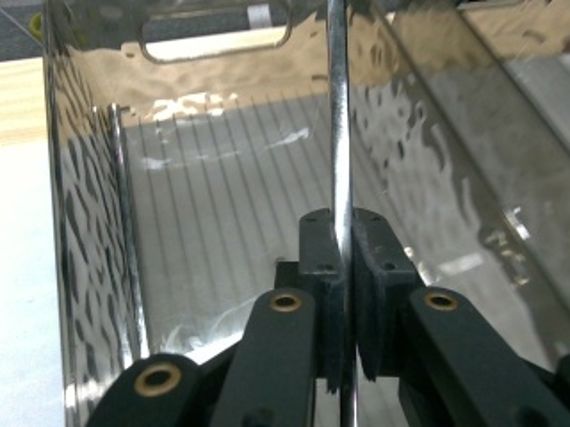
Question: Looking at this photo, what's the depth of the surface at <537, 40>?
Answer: 11.8 inches

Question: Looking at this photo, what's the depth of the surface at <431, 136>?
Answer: 6.7 inches

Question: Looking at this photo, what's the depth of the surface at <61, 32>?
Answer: 7.4 inches

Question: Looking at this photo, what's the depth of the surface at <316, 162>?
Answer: 9.2 inches

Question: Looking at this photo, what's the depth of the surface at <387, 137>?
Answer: 8.4 inches

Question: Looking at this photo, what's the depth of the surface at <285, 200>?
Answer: 8.7 inches

